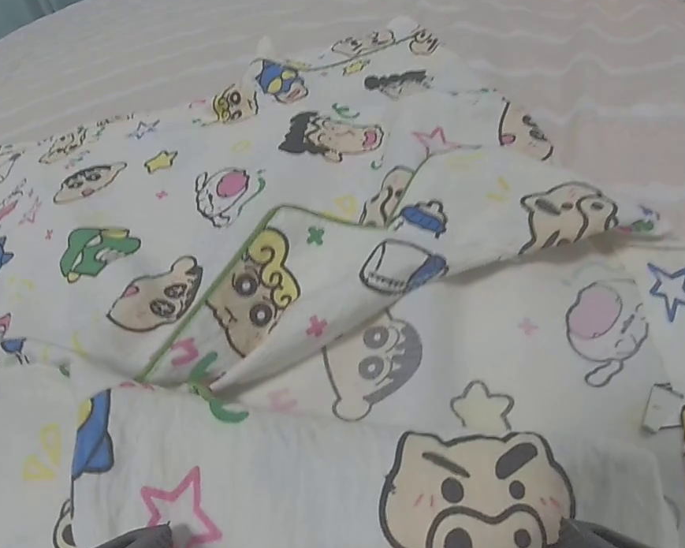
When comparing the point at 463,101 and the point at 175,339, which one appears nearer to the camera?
the point at 175,339

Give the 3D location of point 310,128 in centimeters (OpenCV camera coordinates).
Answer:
(-1.9, -8.7, 24.2)

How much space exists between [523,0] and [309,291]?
45.9cm

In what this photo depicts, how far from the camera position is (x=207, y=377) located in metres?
0.134

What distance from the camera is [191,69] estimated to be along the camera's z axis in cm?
36.6

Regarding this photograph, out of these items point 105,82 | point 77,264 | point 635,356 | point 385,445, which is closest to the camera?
point 385,445

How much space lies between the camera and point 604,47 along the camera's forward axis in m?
0.305

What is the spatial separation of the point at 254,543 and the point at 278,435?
0.029 metres

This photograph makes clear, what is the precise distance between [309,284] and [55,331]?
0.414ft

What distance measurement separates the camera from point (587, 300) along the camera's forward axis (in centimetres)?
15.0

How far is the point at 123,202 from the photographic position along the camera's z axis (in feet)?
0.774

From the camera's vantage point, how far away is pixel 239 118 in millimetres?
270

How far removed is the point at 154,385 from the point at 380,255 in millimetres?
92

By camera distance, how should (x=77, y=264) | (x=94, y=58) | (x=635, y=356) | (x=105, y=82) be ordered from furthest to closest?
(x=94, y=58), (x=105, y=82), (x=77, y=264), (x=635, y=356)

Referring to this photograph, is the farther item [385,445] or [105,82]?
[105,82]

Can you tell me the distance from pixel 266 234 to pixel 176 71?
31.4 centimetres

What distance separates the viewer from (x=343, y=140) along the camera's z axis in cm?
23.7

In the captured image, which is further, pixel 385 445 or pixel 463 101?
pixel 463 101

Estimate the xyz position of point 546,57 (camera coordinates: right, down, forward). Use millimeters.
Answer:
(165, -182, 299)

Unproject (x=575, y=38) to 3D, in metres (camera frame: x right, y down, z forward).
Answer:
(0.210, -0.223, 0.321)

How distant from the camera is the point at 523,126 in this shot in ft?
0.673

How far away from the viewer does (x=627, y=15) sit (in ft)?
1.203

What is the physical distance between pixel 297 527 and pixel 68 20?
4.045ft
